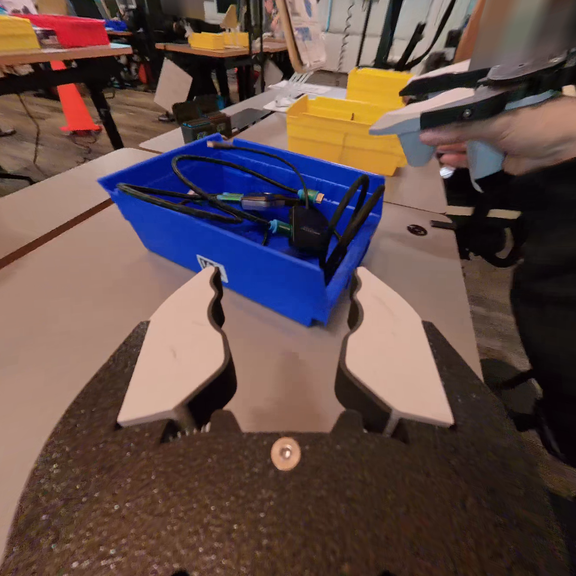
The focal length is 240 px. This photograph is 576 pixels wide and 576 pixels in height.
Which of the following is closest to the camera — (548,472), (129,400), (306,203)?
(129,400)

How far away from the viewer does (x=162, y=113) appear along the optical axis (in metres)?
3.212

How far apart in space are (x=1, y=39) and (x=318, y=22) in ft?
4.733

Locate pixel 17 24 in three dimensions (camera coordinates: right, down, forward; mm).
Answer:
(-1263, -1233, 1130)

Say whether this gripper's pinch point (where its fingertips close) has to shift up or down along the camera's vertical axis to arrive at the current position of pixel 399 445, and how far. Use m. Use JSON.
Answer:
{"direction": "down", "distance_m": 0.044}

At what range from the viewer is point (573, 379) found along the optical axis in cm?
21.5

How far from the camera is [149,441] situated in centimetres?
5.4

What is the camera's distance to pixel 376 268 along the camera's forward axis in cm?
35.3

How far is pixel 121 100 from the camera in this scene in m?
3.492

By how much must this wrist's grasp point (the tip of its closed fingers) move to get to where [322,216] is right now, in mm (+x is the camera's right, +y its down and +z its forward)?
(51, -96, 216)

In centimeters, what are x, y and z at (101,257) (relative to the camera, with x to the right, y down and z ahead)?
(-25.9, -4.2, 33.5)

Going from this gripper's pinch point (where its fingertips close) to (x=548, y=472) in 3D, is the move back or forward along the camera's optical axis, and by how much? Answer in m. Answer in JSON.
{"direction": "forward", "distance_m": 0.689}

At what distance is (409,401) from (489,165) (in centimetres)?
29.3

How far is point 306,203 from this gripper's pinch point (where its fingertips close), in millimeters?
243

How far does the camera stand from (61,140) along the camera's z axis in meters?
2.398

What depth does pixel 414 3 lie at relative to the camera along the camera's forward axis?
4721 millimetres

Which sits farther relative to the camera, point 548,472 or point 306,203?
point 548,472

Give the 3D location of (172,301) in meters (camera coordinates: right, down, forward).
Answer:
(-0.047, 0.005, 0.097)

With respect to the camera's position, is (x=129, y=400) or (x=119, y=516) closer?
(x=119, y=516)

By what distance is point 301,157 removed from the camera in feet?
1.161

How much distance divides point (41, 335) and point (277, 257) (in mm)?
265

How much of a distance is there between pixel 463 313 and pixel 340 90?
4.766 ft

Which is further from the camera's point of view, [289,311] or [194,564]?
[289,311]

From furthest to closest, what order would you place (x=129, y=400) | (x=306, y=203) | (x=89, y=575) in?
(x=306, y=203)
(x=129, y=400)
(x=89, y=575)

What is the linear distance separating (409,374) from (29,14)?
2718 millimetres

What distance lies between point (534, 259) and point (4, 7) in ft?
8.541

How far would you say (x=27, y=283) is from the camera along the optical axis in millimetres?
297
